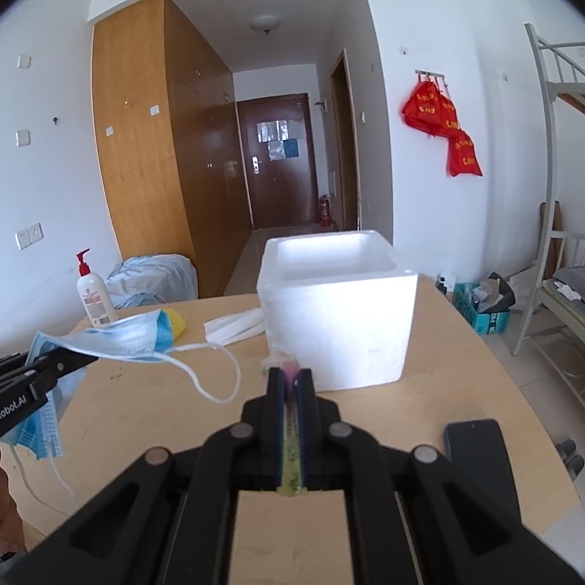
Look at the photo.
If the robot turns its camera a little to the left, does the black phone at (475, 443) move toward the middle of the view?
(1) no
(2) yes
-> (1)
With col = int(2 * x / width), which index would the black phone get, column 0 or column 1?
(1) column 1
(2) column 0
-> (1)
